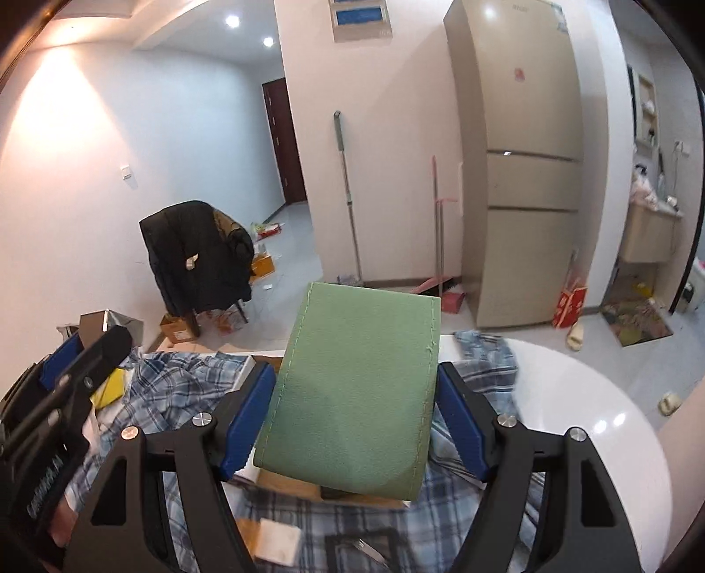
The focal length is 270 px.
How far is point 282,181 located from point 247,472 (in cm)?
451.6

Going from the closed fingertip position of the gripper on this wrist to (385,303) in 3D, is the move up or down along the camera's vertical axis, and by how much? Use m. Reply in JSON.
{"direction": "up", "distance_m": 0.032}

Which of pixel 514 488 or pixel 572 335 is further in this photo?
pixel 572 335

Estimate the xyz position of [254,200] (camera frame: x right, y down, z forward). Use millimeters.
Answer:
(-1304, -1268, 3333)

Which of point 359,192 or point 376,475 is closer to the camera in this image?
point 376,475

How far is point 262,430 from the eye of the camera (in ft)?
0.34

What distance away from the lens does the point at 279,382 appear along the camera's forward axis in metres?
0.12

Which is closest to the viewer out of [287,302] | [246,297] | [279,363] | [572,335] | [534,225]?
[279,363]

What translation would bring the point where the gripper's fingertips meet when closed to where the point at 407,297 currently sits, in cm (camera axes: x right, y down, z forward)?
(2.7, -3.5, 0.4)

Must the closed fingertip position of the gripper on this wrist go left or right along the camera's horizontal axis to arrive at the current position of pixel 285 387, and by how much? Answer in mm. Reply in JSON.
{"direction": "left", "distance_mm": 30}

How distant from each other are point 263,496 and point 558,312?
1666mm

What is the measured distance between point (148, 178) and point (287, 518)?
91.60 inches

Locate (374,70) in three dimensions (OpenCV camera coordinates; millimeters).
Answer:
(129, -1232, 1107)

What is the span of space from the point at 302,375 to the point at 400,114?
1555 millimetres

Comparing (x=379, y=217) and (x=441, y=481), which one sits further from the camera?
(x=379, y=217)

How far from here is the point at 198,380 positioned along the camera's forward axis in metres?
0.39

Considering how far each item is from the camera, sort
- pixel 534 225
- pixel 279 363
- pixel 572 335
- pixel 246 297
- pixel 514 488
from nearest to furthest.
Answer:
pixel 514 488 < pixel 279 363 < pixel 534 225 < pixel 572 335 < pixel 246 297

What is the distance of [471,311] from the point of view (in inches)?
58.25

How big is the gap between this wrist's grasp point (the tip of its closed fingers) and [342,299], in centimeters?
3.5

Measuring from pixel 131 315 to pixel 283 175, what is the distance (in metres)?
3.38

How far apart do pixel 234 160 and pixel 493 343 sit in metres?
3.36

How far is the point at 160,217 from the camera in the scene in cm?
117.7

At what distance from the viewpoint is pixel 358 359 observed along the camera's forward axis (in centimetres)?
11.7

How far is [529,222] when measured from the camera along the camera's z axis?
3.319ft

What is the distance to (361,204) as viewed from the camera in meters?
1.57

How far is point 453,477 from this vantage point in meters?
0.24

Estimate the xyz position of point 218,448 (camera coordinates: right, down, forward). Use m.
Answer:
(-0.039, 0.046, 0.064)
